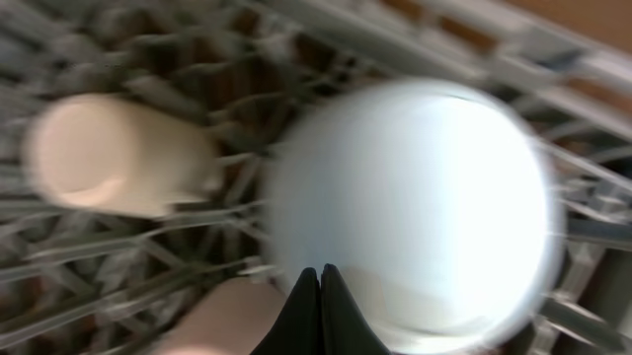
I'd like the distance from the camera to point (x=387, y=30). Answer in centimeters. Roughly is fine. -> Estimated at 19 centimeters.
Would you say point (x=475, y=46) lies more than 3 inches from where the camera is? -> yes
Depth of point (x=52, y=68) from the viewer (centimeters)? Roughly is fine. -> Close to 27 centimeters.
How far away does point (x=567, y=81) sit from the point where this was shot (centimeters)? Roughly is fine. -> Its depth is about 16 centimeters.
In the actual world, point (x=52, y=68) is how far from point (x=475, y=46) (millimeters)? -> It's about 326 millimeters.
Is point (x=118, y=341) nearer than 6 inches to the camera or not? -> no
